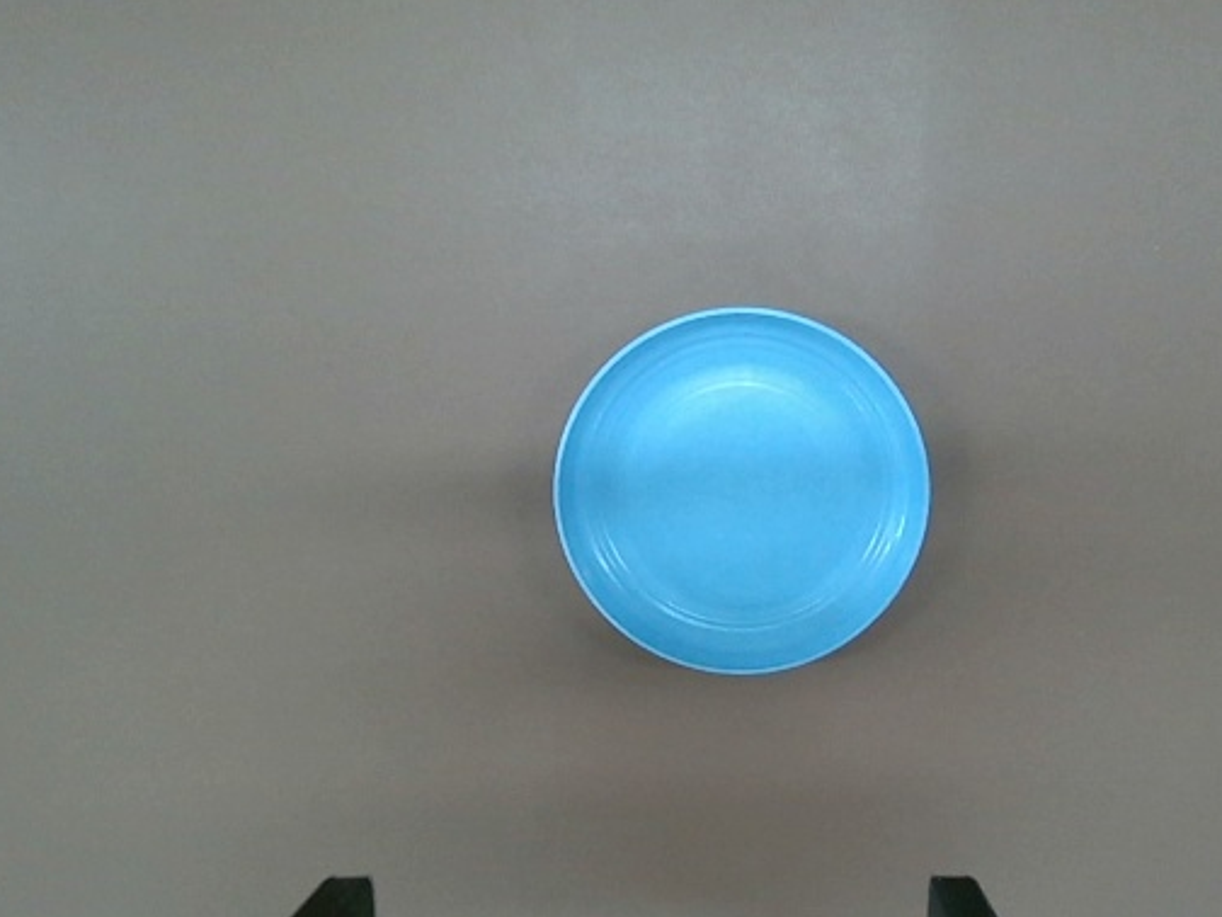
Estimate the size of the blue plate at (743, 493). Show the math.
Physical span ≈ 19.6 cm
Opposite edges: (610, 359), (872, 622)
Span in the image = sqrt((872 - 610)^2 + (622 - 359)^2) = 371 px
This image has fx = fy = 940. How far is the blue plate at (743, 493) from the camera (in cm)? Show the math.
Depth = focal length * physical span / span in the image = 940 * 19.6 / 371 = 49.7 cm
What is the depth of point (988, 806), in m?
0.57
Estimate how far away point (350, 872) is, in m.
0.58
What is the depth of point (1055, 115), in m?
0.47
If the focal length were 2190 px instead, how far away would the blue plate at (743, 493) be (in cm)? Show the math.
Depth = focal length * physical span / span in the image = 2190 * 19.6 / 371 = 115.7 cm
